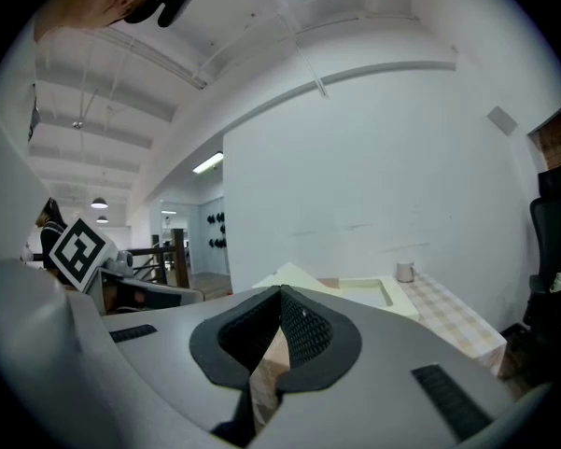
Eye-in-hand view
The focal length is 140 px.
How far does the surface at (159, 238) lie from the point of view of this shot?
2.54 m
How far from the surface at (213, 167) is the box @ (371, 291)?
4.08 m
Please estimate how far the surface at (289, 175) lies from the surface at (221, 266).
3.98 m
